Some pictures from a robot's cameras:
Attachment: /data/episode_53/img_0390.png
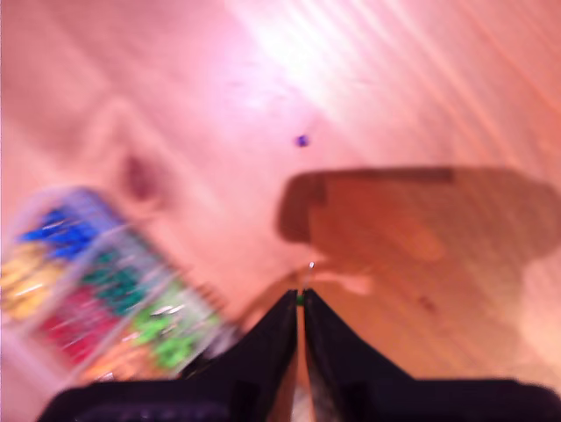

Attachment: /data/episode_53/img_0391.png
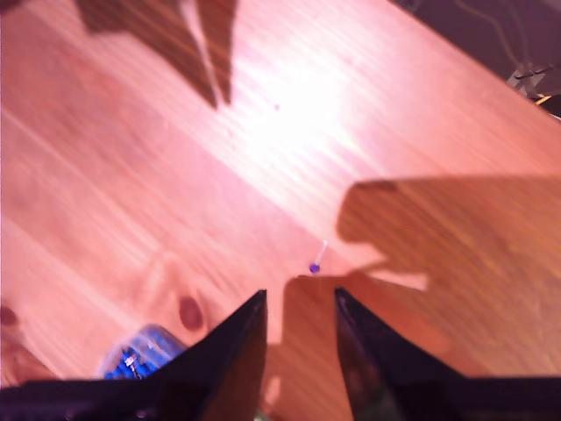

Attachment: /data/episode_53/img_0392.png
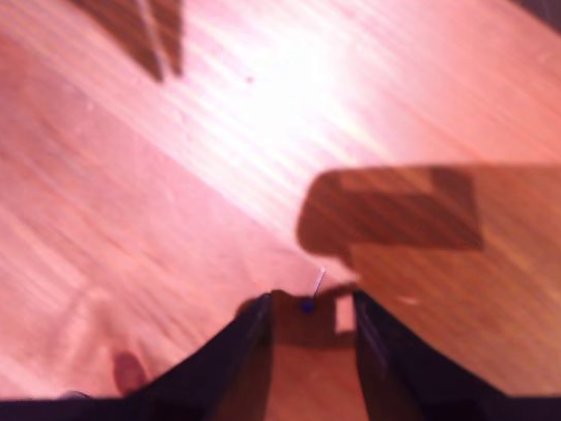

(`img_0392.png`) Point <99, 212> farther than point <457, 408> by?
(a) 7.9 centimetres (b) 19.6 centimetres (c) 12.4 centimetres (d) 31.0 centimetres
a
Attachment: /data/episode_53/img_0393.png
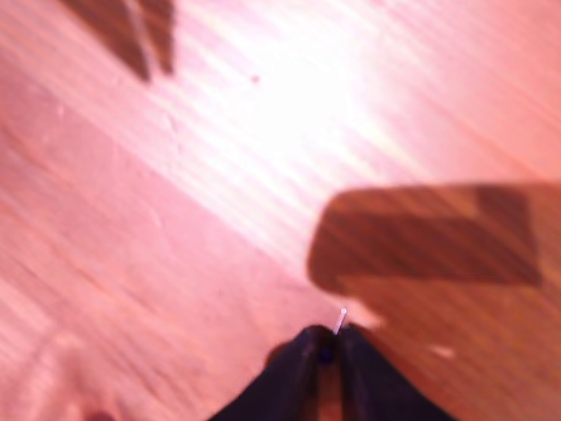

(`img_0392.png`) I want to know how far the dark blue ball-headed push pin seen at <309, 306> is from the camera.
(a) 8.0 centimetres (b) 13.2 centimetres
b
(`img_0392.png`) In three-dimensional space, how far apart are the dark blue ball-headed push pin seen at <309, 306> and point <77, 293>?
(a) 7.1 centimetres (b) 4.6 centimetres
a
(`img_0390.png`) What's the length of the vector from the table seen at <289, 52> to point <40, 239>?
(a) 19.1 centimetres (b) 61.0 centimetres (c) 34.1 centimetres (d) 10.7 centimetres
d
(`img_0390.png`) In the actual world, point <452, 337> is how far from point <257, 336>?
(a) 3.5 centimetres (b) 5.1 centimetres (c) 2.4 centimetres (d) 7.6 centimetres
d
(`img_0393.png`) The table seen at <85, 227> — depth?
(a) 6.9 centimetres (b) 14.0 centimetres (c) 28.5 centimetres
b
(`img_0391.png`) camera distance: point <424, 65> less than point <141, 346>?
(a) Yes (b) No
a
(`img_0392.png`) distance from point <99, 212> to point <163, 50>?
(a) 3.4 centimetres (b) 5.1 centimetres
b
